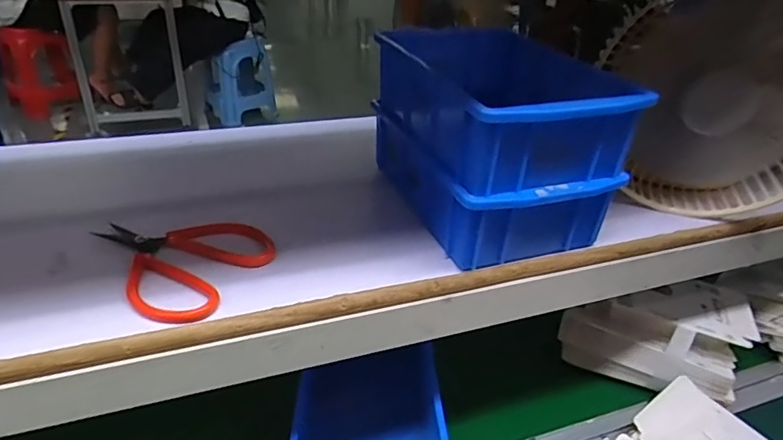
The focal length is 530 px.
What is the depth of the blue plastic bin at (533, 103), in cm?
40.5
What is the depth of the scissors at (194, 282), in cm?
36.2
